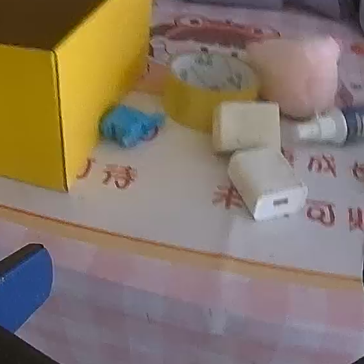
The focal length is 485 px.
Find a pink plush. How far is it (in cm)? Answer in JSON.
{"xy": [299, 74], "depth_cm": 43.2}
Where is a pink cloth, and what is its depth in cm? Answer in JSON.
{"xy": [195, 284], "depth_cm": 30.1}
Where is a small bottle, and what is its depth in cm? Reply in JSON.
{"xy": [344, 123], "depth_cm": 42.4}
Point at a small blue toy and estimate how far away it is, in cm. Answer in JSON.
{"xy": [128, 123], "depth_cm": 40.0}
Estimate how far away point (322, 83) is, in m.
0.43
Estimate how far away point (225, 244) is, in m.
0.33
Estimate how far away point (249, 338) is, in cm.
29.6
